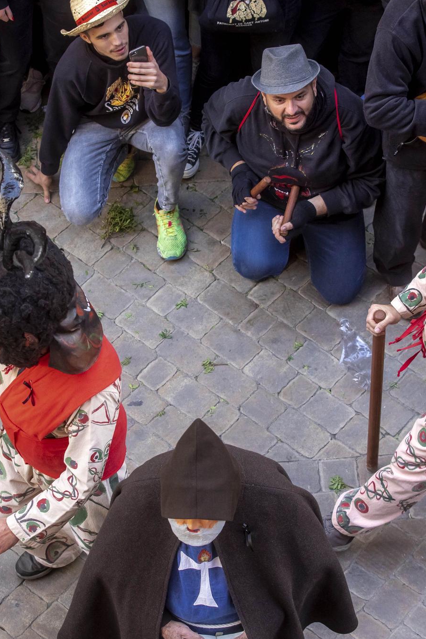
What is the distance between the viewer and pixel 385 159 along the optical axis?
5.01 metres

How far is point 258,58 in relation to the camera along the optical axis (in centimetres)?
582

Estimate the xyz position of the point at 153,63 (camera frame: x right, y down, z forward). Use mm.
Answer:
(-302, -1310, 5054)

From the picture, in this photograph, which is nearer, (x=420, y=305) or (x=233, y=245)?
(x=420, y=305)

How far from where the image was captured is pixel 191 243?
5.79m

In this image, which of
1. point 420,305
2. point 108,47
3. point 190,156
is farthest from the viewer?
point 190,156

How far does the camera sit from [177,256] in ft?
18.6

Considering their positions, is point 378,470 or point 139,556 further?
point 378,470

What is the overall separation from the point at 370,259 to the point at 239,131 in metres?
1.08

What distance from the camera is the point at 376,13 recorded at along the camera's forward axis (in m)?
5.70

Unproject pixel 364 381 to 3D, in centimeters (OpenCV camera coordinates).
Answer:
(78, 32, 515)

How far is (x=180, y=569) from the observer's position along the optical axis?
135 inches

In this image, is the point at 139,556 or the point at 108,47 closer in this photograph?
the point at 139,556

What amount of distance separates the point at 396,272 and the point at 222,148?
1.17 metres

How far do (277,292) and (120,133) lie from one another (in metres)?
1.28

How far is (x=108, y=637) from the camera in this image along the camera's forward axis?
3811 millimetres

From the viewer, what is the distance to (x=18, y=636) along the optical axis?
4.41 meters

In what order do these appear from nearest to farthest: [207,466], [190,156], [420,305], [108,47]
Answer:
1. [207,466]
2. [420,305]
3. [108,47]
4. [190,156]

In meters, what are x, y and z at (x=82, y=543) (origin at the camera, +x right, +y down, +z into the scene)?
(-0.53, 0.91, 4.11)

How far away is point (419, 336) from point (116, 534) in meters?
1.49

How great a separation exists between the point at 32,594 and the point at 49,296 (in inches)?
74.2

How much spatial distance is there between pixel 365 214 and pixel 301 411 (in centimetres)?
144

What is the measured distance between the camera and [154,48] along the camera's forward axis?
5333 mm
